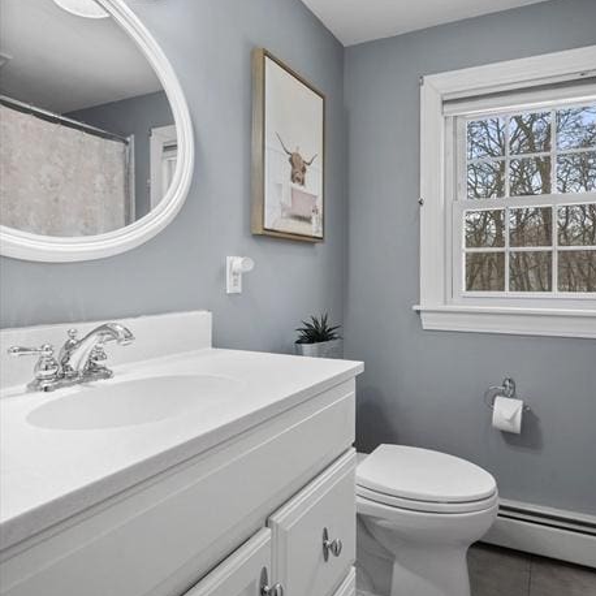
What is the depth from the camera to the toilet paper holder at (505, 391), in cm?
207.4
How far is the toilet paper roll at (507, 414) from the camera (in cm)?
195.5
